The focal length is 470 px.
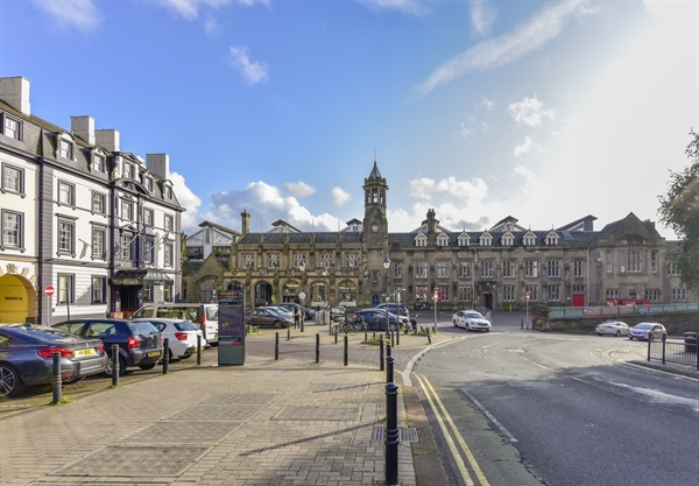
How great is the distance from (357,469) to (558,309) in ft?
135

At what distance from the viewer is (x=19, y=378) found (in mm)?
9992

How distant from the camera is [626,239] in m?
58.8

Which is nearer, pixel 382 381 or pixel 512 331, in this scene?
pixel 382 381

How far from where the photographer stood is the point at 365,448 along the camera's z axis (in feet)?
21.4

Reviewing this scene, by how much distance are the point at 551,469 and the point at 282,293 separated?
180 ft

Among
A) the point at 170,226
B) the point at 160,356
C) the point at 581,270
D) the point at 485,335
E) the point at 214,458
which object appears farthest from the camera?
the point at 581,270

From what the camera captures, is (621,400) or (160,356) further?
(160,356)

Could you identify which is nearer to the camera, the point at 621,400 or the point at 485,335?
the point at 621,400

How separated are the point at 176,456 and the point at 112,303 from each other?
33.3m

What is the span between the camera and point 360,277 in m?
59.2

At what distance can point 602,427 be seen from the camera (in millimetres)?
8453

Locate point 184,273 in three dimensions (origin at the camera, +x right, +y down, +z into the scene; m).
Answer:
(-21.54, 3.96, 60.94)

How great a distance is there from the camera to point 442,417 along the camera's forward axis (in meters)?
9.09

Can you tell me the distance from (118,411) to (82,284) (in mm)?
27113

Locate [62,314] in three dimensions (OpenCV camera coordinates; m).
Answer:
(-18.63, 4.61, 30.25)

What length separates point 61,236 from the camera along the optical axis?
3052 centimetres

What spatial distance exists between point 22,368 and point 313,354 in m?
10.0

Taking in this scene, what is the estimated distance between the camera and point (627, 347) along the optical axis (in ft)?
89.5

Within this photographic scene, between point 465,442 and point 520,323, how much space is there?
139 feet

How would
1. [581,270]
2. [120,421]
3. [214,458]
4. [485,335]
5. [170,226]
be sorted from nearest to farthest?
[214,458] → [120,421] → [485,335] → [170,226] → [581,270]

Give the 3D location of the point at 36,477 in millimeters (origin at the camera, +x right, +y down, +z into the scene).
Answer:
(-3731, 2793, 5562)

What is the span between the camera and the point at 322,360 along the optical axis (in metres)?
16.4
